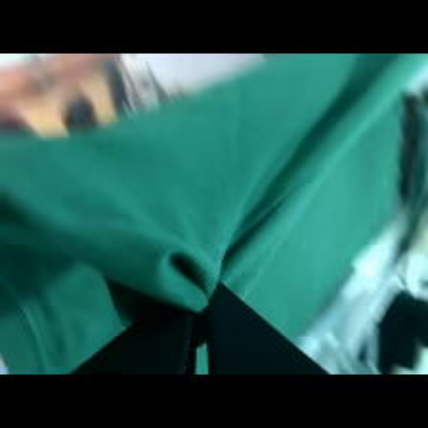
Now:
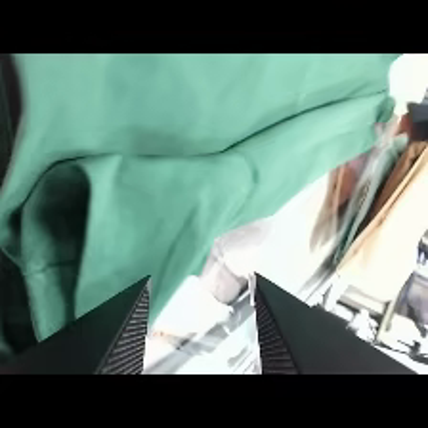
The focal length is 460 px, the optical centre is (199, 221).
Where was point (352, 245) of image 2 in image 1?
[426, 226]
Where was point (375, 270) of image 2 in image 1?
out of view
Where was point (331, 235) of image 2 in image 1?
[399, 224]
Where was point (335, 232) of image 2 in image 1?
[402, 219]
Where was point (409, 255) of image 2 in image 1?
out of view
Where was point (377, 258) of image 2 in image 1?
out of view
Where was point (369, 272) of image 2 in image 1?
out of view
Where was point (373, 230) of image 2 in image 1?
out of view
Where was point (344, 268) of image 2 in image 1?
[423, 251]
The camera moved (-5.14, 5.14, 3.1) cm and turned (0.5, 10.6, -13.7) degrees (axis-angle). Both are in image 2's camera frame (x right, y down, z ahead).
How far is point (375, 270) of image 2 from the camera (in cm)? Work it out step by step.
Match in image 1: out of view, so can't triangulate
Depth: about 89.7 cm
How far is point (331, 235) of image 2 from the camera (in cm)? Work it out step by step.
Match in image 1: (399, 224)
Lens distortion: small
Corrected for the turn = (399, 224) rotated by (-0.5, -10.6, 13.7) degrees = (299, 262)
Shift in x = 299 - 331 = -32 px
Pixels from centre = 299 - 199 = 100 px
Depth = (focal length * move right - pixels from centre * move ahead) / shift = (460 * (-5.14) - 100 * 3.1) / (-32) = (-2364.4 - 310) / (-32) = -2674.4 / (-32) = 83.6 cm
